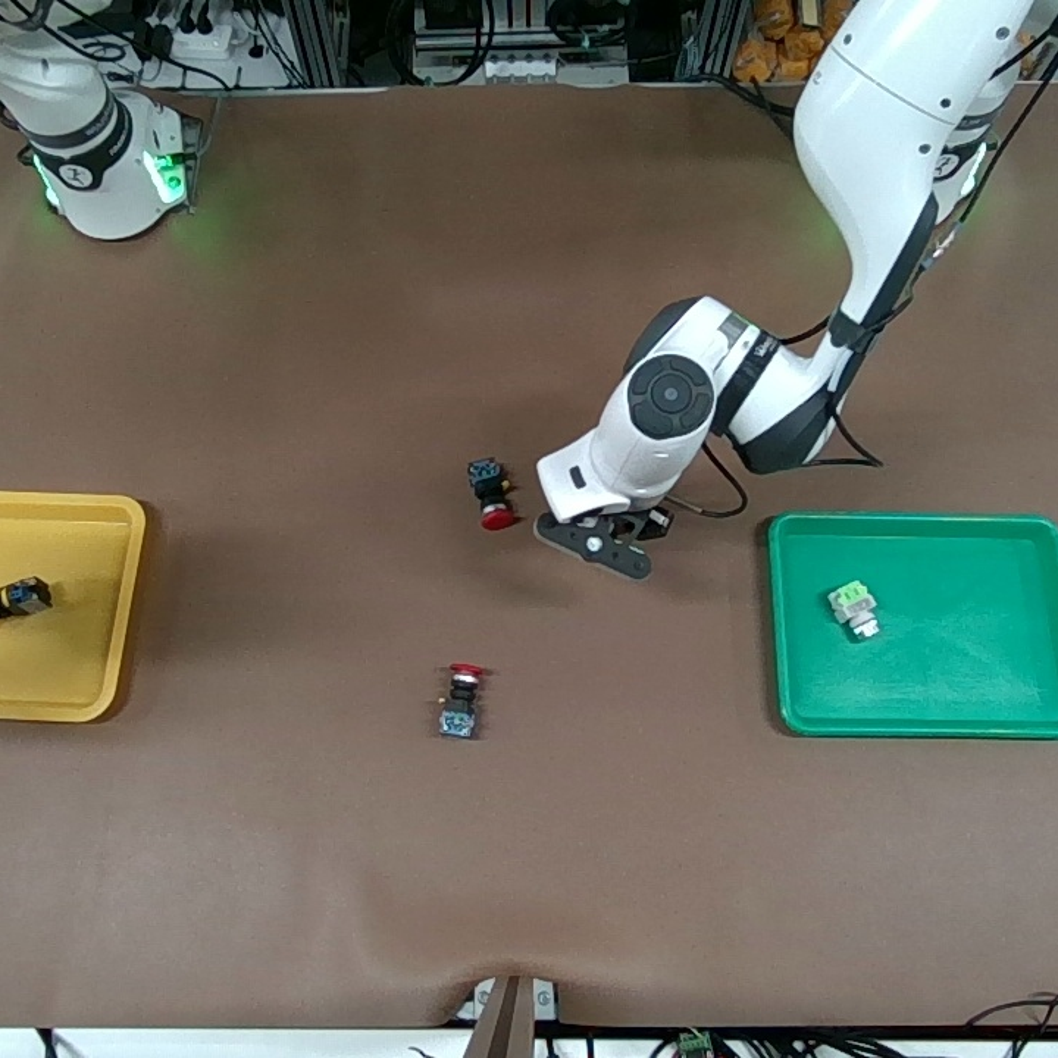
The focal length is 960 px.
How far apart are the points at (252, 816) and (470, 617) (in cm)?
31.7
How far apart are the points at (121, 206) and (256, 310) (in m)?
0.219
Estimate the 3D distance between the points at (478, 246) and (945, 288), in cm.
60.5
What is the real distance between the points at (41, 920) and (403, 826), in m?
0.382
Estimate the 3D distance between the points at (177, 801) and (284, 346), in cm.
56.5
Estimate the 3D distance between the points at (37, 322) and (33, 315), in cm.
1.3
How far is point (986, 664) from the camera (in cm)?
105.8
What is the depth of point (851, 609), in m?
1.062
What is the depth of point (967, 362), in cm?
119.4
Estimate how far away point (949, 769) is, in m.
1.026
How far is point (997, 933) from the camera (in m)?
0.968
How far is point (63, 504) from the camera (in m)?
1.129
